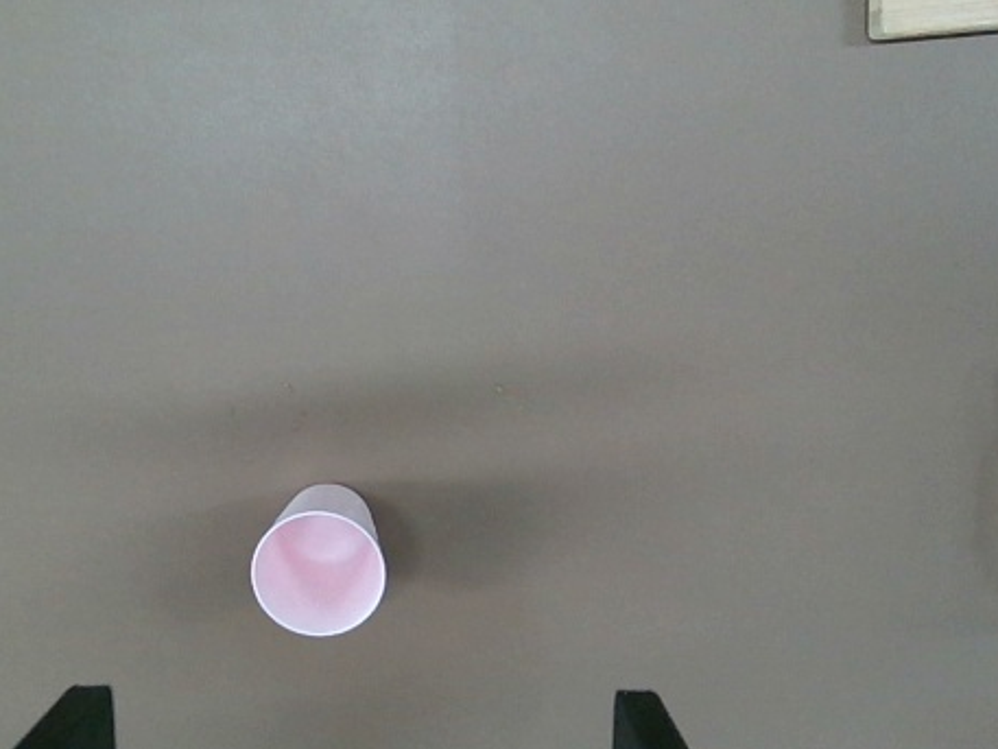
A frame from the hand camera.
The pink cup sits 39 cm from the gripper's fingertips.
